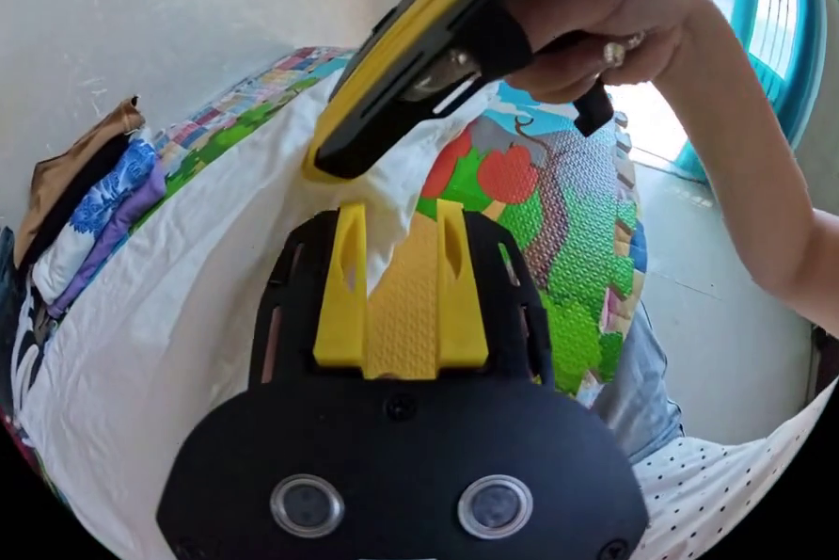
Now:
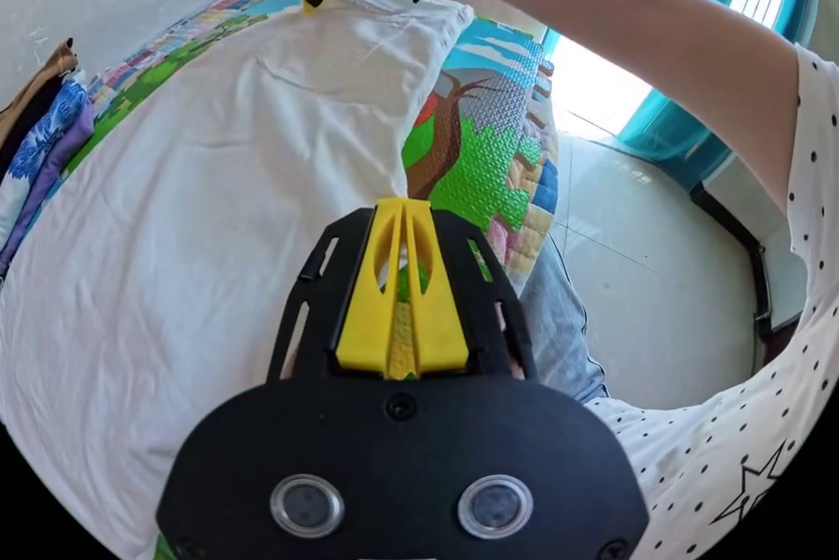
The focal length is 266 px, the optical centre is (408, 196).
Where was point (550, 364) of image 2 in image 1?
[637, 411]
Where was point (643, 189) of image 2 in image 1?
[705, 215]
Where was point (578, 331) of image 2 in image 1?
[660, 377]
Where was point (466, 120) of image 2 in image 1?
[568, 189]
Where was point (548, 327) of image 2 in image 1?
[636, 377]
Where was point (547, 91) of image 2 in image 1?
[627, 146]
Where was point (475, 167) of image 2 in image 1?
[584, 238]
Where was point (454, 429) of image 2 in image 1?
on the gripper
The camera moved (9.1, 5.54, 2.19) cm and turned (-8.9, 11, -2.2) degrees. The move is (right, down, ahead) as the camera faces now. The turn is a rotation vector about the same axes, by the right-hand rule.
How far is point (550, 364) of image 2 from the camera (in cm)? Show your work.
In image 1: (637, 411)
Lens distortion: too large to triangulate
Depth ≈ 41.8 cm
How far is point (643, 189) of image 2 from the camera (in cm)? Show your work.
In image 1: (705, 215)
Lens distortion: too large to triangulate
Depth ≈ 169.4 cm
